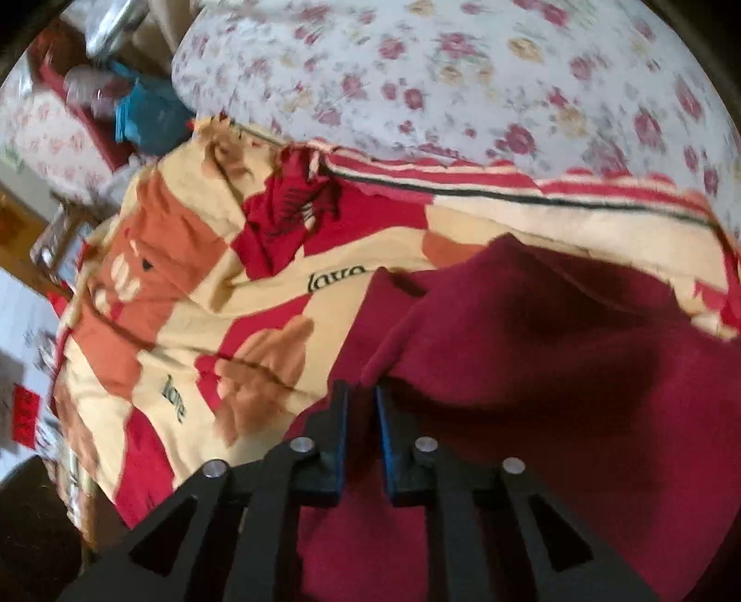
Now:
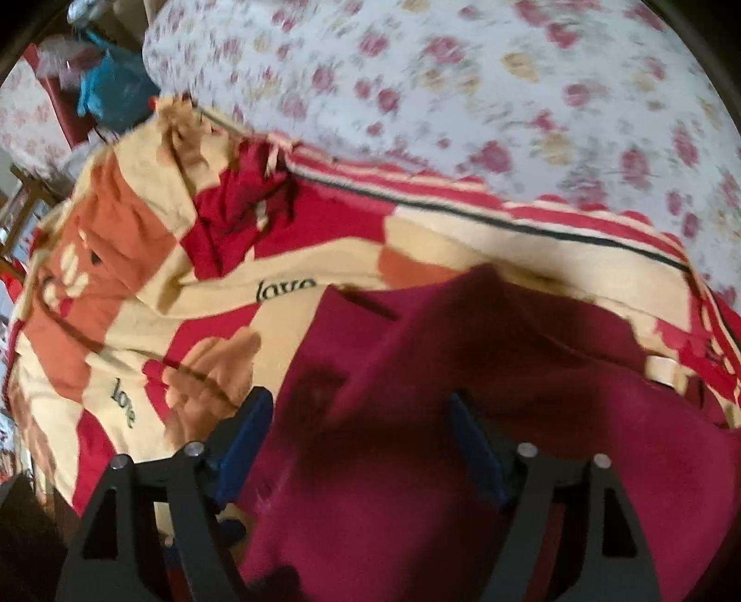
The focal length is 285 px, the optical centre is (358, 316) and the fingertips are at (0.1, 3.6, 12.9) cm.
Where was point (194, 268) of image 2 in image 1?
[246, 269]
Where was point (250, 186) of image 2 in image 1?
[295, 190]
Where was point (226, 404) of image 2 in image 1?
[279, 387]
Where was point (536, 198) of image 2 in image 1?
[563, 172]
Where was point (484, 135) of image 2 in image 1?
[505, 119]
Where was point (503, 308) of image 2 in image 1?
[540, 271]
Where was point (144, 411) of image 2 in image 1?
[194, 404]
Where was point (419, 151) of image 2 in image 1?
[450, 143]
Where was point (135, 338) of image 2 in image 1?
[188, 336]
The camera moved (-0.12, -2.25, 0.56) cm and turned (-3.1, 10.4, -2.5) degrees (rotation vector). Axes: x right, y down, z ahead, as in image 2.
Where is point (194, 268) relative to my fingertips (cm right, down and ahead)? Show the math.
In image 1: (246, 269)
Lens distortion: too large to triangulate
Estimated depth ≈ 24.5 cm
Right of the camera ≈ -16.1 cm
Down from the camera ≈ -4.7 cm
From the fingertips = (right, down, depth) − fingertips = (-16.1, -4.7, 24.5) − (0.1, 3.6, 12.9) = (-16.2, -8.3, 11.6) cm
If I closed now, would that point be between the fingertips? no
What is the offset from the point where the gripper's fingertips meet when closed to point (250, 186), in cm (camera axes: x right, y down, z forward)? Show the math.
In image 1: (295, 190)
Lens distortion: too large to triangulate
Estimated depth ≈ 23.5 cm
Right of the camera ≈ -10.1 cm
Down from the camera ≈ -12.3 cm
From the fingertips = (right, down, depth) − fingertips = (-10.1, -12.3, 23.5) − (0.1, 3.6, 12.9) = (-10.2, -15.9, 10.6) cm
If I closed now, would that point be between the fingertips? no
